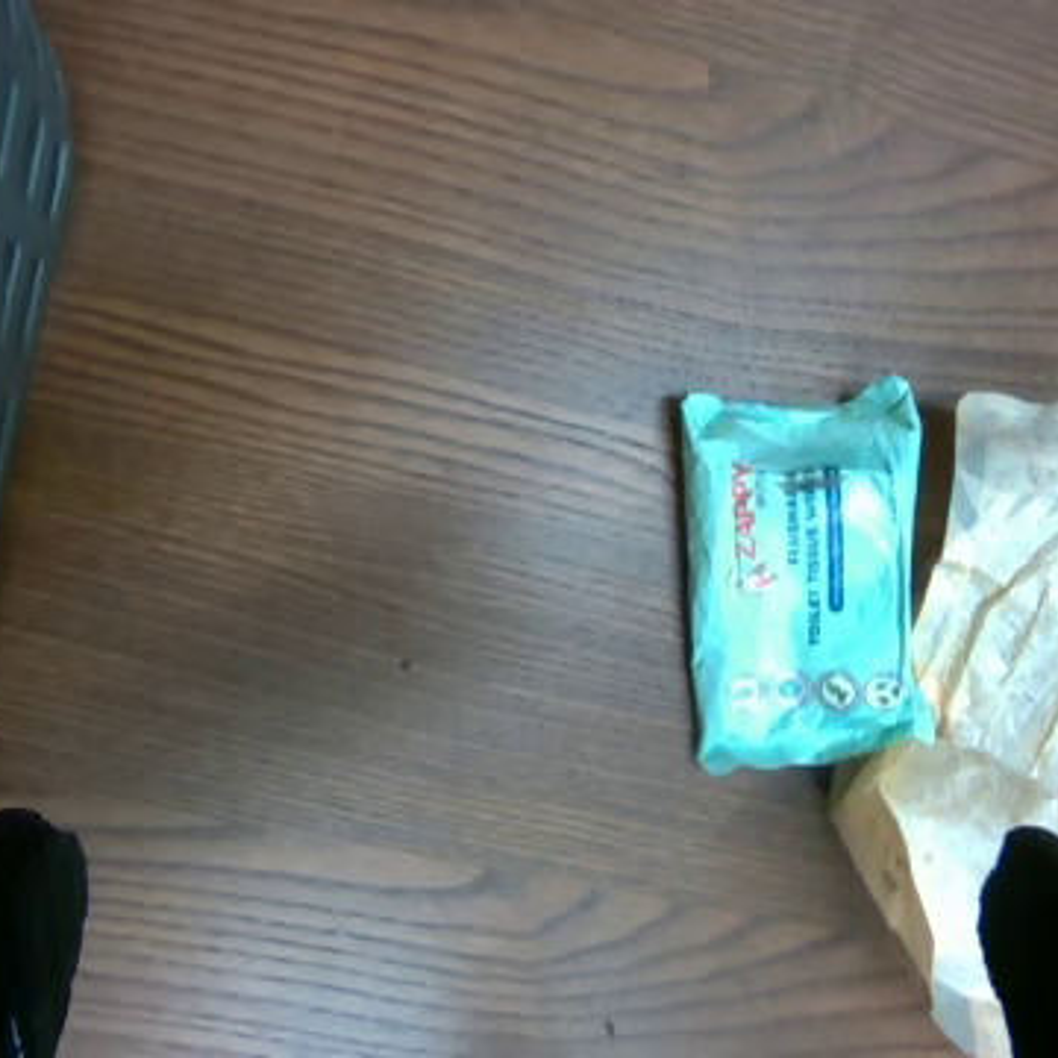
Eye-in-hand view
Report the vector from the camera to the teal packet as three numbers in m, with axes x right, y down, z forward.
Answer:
(0.088, -0.020, 0.309)
